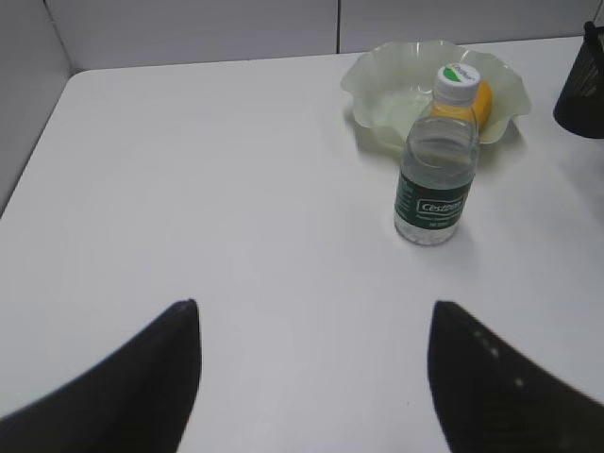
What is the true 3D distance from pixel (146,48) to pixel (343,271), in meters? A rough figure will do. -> About 0.46 m.
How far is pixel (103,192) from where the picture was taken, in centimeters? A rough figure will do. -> The depth is 51 cm.
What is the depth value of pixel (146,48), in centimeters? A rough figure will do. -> About 67 cm.
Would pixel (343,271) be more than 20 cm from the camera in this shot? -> Yes.
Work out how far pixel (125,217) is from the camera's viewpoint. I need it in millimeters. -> That's 481 mm.
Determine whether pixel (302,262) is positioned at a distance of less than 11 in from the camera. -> No.
